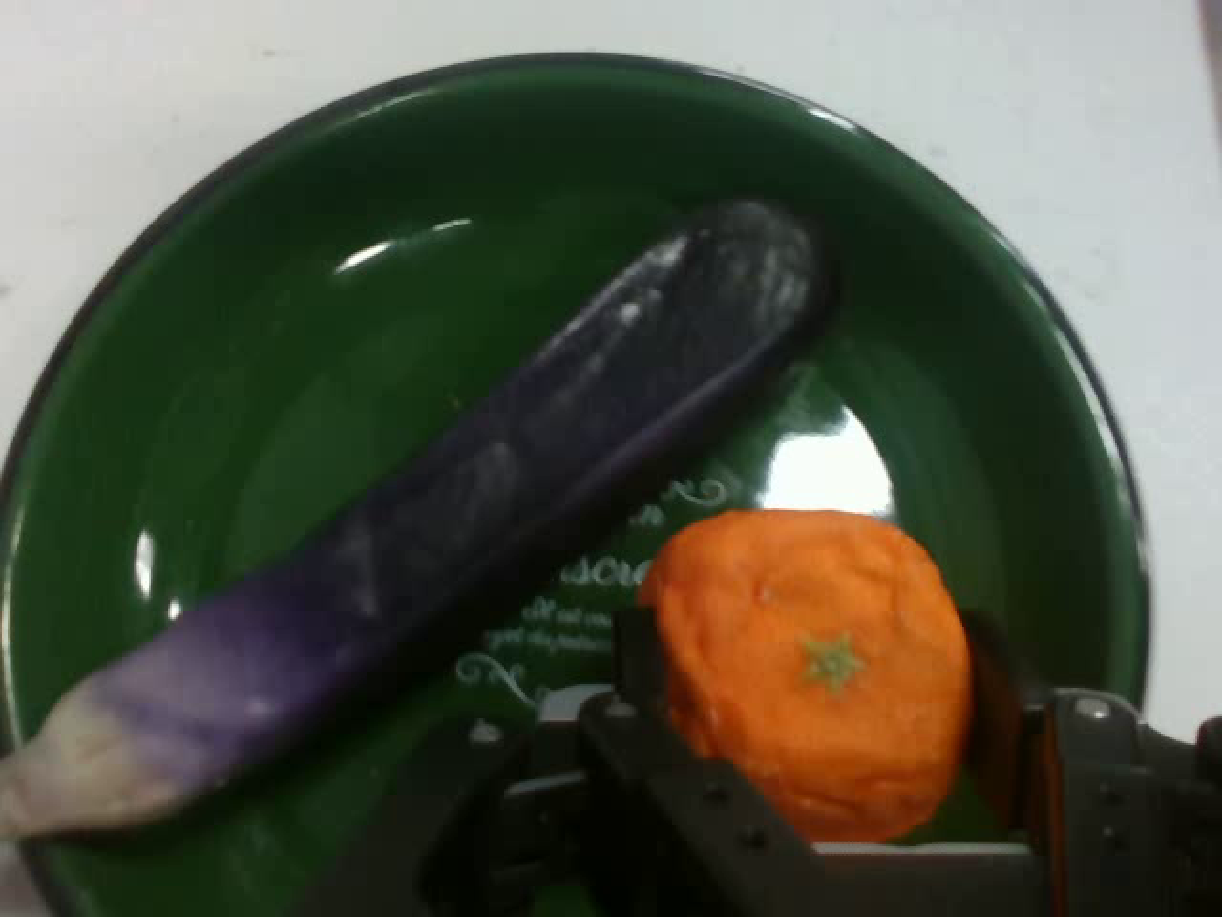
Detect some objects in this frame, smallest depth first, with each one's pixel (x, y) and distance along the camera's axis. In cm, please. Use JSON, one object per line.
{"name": "purple eggplant", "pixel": [657, 362], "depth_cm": 23.1}
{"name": "green bowl", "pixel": [335, 295], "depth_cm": 26.2}

